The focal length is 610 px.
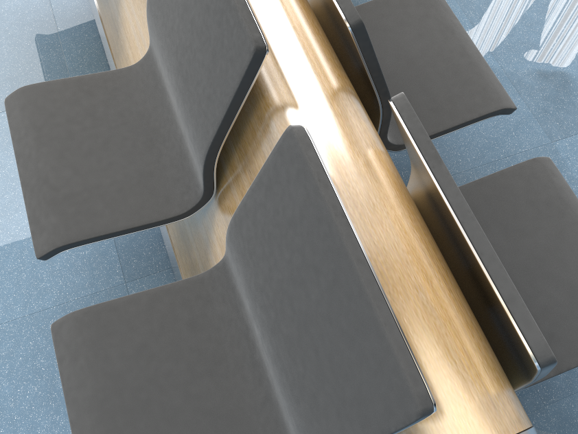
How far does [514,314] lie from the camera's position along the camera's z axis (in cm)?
87

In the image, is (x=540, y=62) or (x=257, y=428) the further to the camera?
(x=540, y=62)

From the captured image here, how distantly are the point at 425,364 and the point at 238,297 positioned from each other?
0.51m

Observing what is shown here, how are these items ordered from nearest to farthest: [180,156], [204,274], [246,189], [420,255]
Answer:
[420,255], [246,189], [204,274], [180,156]

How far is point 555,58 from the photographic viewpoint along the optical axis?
7.13 ft

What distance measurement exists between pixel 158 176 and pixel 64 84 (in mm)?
382

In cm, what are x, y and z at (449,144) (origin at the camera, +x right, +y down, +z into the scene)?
(54, -25, 206)

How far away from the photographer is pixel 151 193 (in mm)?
1499

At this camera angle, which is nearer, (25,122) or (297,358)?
(297,358)

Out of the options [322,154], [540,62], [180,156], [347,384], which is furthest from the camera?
[540,62]

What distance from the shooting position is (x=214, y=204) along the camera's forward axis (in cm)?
148

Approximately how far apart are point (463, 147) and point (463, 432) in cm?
132

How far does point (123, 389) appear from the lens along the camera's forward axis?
1271 millimetres

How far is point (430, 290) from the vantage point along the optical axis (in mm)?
988

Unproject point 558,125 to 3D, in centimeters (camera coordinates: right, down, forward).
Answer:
(94, -32, 211)

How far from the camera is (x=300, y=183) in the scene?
983mm

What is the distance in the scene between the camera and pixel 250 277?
1.18 metres

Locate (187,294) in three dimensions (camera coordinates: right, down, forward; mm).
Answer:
(-232, 177, 1390)

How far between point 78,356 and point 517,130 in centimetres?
158

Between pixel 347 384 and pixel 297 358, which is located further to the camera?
pixel 297 358

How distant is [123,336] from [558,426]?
1.18m

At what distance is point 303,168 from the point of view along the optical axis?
38.2 inches

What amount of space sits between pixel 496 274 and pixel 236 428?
2.17 feet
